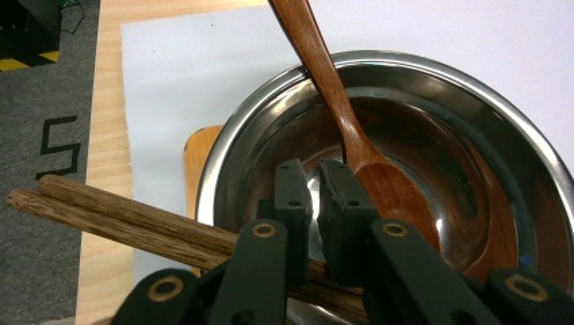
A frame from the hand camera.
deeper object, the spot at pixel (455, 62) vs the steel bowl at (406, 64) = The spot at pixel (455, 62)
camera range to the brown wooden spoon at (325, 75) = 0.12 meters
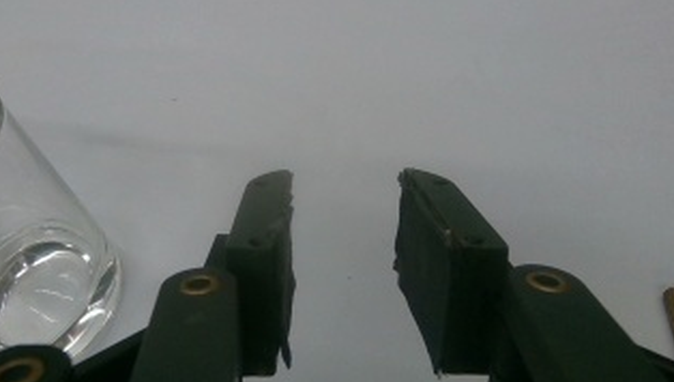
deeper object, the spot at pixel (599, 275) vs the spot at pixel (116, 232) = The spot at pixel (116, 232)
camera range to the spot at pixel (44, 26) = 0.31 meters
